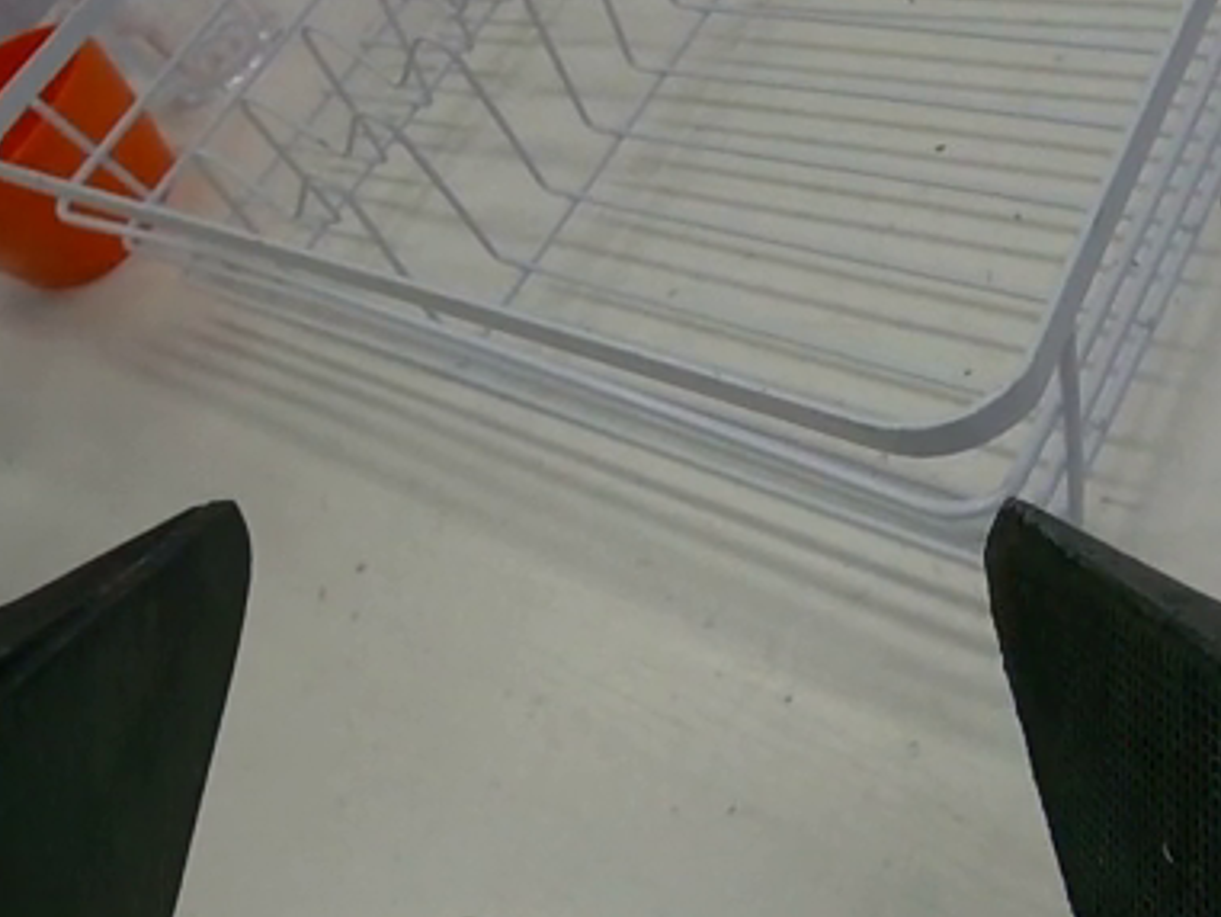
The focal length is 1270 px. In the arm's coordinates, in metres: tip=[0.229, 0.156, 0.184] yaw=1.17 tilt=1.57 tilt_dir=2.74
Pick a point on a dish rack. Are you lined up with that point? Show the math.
Dish rack: pixel (761, 88)
Going straight down, the gripper lands at: (974, 900)
Error right in the picture ≈ -0.024 m
Error up in the picture ≈ 0.275 m
Picture right, in the arm's axes = (cos(yaw), sin(yaw)) = (cos(1.17), sin(1.17)) = (0.390, 0.921)
Picture up, in the arm's axes = (-sin(yaw), cos(yaw)) = (-0.921, 0.390)
Move = error right * picture right + error up * picture up = -0.024 * (0.390, 0.921) + 0.275 * (-0.921, 0.390) = (-0.263, 0.085) m
New position = tip + move = (0.229, 0.156) + (-0.263, 0.085) = (-0.034, 0.241) m
Length of the move = sqrt((-0.263)^2 + 0.085^2) = 0.276 m
Lined up (within 0.02 m)? 0.276 >= 0.02, so no
